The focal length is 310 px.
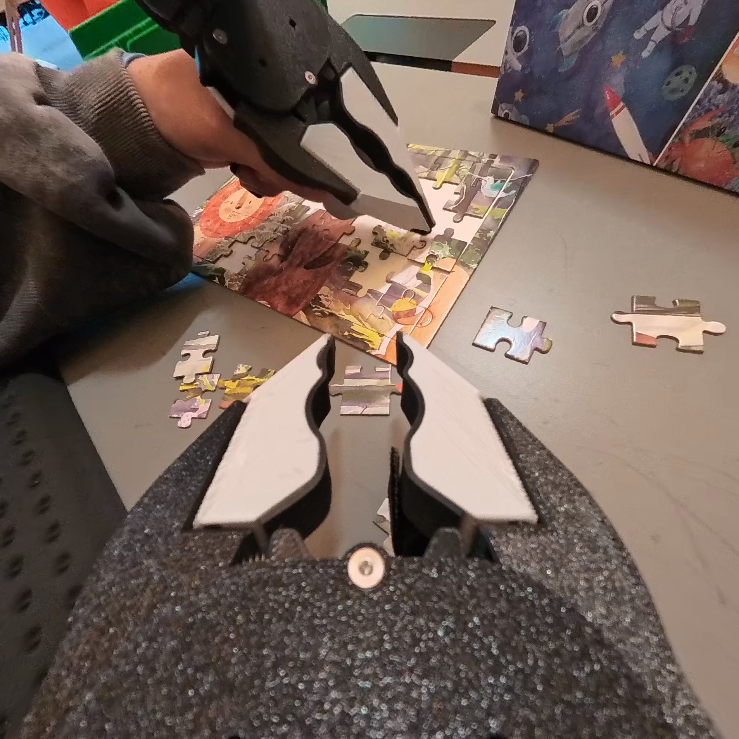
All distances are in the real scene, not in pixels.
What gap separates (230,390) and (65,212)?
0.14m

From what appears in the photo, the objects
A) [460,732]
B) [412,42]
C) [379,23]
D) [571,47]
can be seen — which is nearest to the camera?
[460,732]

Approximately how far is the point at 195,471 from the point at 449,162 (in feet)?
1.04

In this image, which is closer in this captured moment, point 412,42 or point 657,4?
point 657,4

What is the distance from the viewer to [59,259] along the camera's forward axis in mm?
220

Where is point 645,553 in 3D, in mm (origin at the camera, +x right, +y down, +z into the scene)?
(119, 79, 134)

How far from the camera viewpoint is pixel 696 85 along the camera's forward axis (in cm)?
19.0

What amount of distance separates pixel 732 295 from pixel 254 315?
305 mm

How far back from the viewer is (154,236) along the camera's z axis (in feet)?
0.76

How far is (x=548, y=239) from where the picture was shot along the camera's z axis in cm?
22.0

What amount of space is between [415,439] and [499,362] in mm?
128

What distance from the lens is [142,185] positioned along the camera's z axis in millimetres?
227

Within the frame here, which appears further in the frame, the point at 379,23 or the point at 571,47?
the point at 379,23

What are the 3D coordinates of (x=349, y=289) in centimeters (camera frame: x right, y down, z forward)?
(-1.5, -6.2, 24.0)

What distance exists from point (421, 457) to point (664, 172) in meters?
0.30

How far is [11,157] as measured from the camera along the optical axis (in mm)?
174

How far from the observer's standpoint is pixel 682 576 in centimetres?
12.9

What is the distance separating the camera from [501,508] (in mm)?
64

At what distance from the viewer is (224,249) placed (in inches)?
11.67

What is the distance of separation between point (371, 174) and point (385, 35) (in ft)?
1.38

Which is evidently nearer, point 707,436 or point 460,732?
point 460,732

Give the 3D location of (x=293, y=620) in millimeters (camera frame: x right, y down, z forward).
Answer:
(-11, 37, 46)

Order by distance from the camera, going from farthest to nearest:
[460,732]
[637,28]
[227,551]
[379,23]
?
[379,23] > [637,28] > [227,551] > [460,732]
